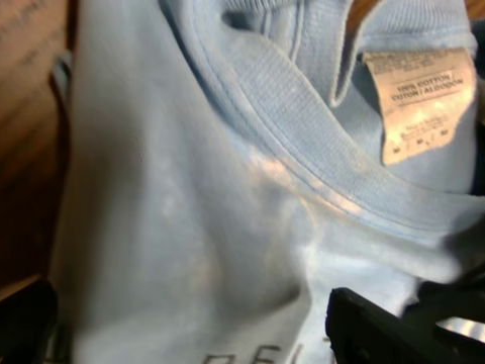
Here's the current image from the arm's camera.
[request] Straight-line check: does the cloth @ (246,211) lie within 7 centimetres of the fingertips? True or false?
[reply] true
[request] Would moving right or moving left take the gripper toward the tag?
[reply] right
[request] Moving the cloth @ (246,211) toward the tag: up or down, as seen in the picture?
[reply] up
